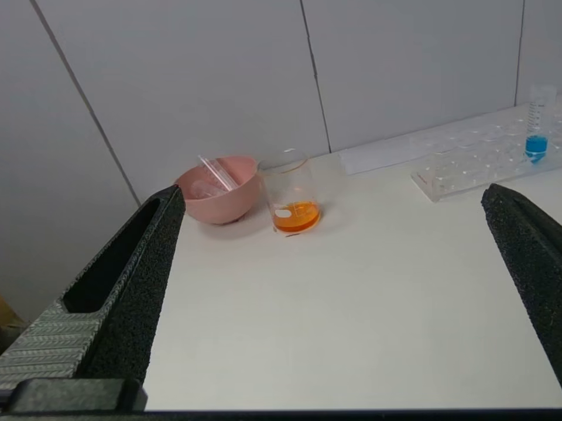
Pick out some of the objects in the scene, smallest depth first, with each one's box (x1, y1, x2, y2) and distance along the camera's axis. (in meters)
plastic centrifuge tube: [525, 85, 556, 164], 0.525 m
glass beaker: [258, 149, 321, 233], 0.542 m
pink bowl: [176, 156, 261, 225], 0.581 m

